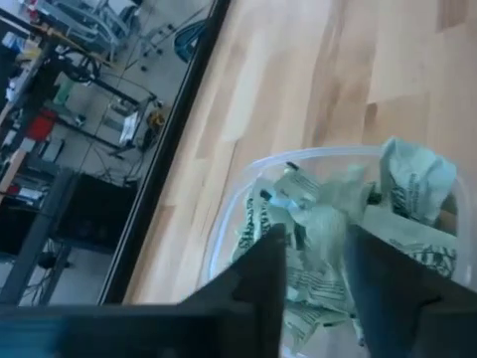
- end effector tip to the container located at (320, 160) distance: 130 mm
